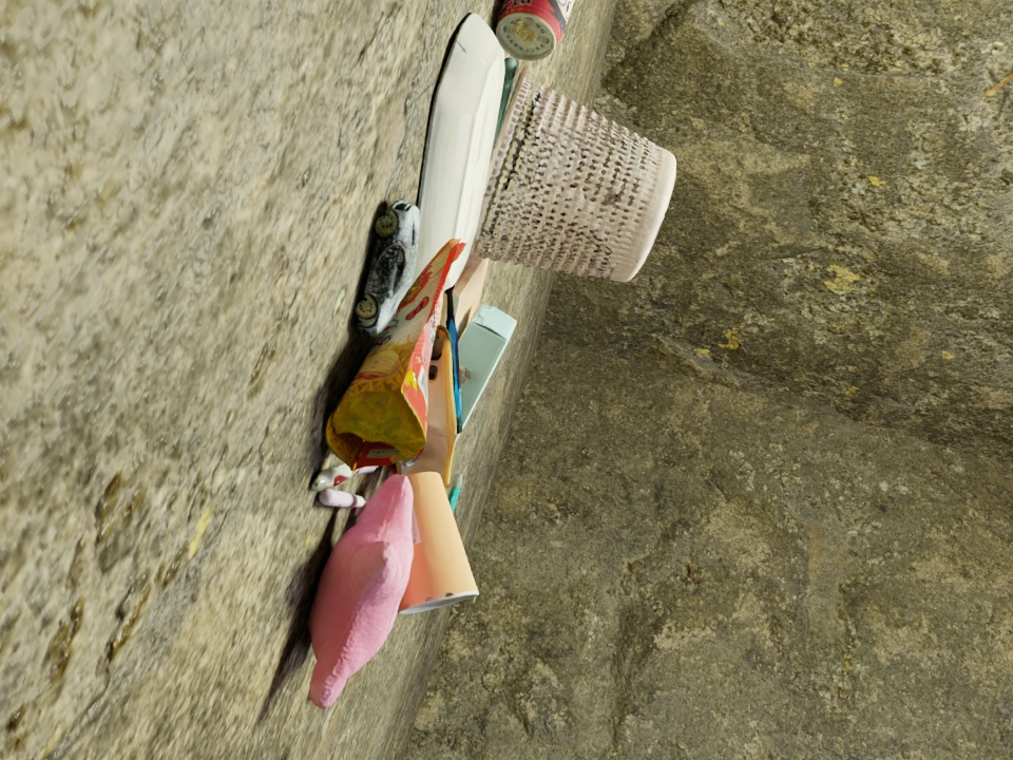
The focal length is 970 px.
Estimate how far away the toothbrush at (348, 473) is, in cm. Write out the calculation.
Edge pixels: (310, 486), (415, 459)
Real span parallel to the image plane ≈ 9.1 cm
Apparent span = √((415 - 310)² + (486 - 459)²) = 108 px
Distance from the camera = focal length · real span / apparent span = 970 · 9.1 / 108 = 81.7 cm
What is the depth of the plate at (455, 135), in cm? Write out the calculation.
Edge pixels: (492, 29), (446, 287)
Real span parallel to the image plane ≈ 23.7 cm
Apparent span = √((492 - 446)² + (287 - 29)²) = 262 px
Distance from the camera = focal length · real span / apparent span = 970 · 23.7 / 262 = 87.7 cm
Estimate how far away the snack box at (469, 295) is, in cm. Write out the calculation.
Edge pixels: (477, 255), (459, 327)
Real span parallel to the image plane ≈ 8.8 cm
Apparent span = √((477 - 459)² + (327 - 255)²) = 74 px
Distance from the camera = focal length · real span / apparent span = 970 · 8.8 / 74 = 115.4 cm
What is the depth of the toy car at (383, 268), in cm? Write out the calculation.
Edge pixels: (404, 201), (374, 336)
Real span parallel to the image plane ≈ 10.3 cm
Apparent span = √((404 - 374)² + (336 - 201)²) = 138 px
Distance from the camera = focal length · real span / apparent span = 970 · 10.3 / 138 = 72.4 cm
